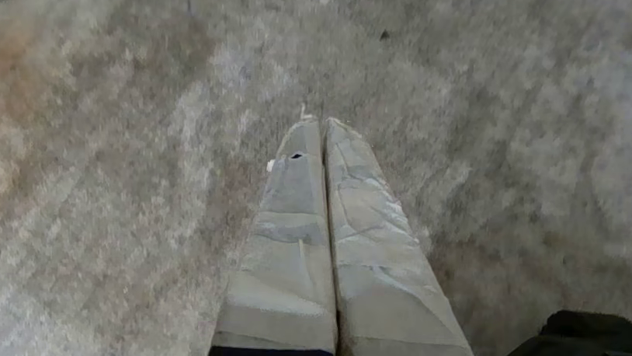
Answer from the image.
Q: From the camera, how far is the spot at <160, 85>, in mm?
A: Approximately 611 millimeters.
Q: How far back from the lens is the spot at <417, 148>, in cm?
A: Approximately 63.3 centimeters.
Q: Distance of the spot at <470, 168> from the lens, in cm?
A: Approximately 63.7 centimeters.
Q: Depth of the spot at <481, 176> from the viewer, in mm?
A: Approximately 637 millimeters.
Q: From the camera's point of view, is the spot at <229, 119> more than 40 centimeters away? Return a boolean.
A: True
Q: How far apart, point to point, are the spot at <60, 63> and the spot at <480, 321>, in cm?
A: Approximately 60.4 centimeters.
